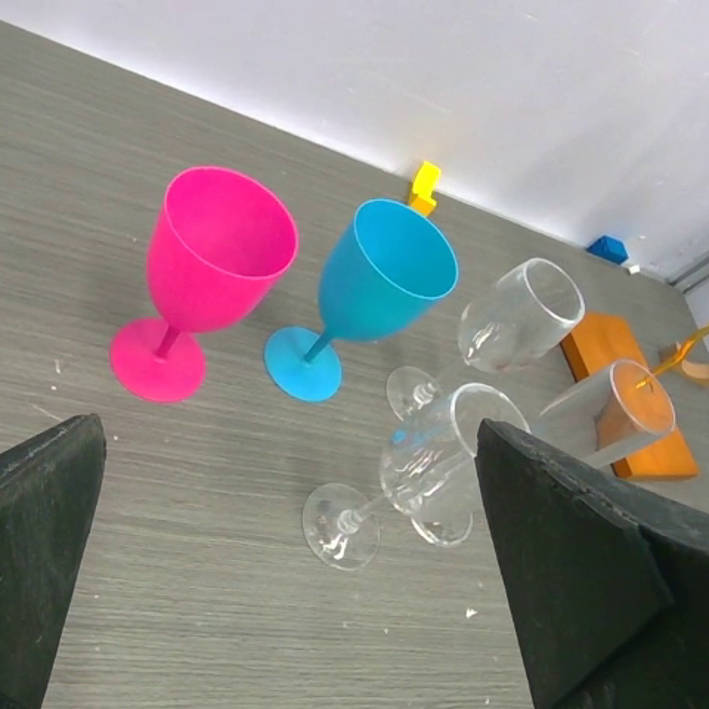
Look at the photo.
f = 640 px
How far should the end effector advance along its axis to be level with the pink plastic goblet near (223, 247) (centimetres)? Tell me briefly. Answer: Roughly 25.6 cm ahead of the tips.
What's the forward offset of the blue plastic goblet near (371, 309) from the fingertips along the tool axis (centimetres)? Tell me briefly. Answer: Estimated 22.2 cm.
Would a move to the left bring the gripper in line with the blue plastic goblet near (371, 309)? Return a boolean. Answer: False
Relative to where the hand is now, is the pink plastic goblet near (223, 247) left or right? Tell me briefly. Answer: left
